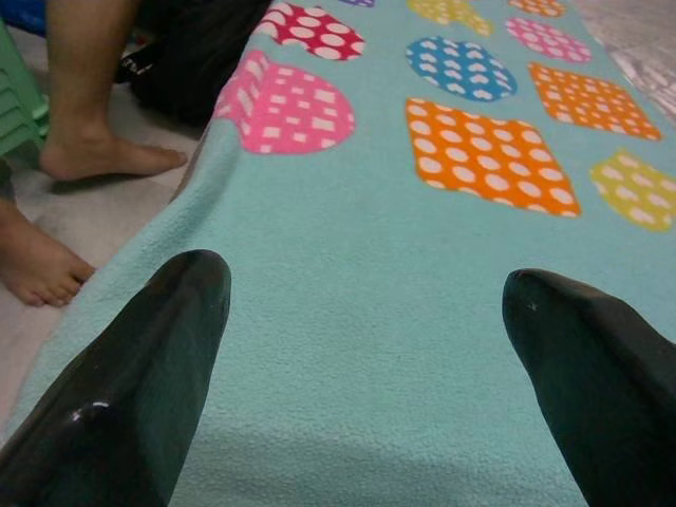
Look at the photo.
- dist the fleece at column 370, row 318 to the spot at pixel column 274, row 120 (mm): 181
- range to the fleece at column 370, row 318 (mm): 223
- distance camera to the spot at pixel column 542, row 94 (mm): 483
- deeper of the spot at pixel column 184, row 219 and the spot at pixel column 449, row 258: spot at pixel column 449, row 258
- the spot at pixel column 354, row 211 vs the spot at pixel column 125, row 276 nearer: spot at pixel column 125, row 276
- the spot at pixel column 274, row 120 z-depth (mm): 326
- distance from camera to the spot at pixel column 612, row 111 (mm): 496
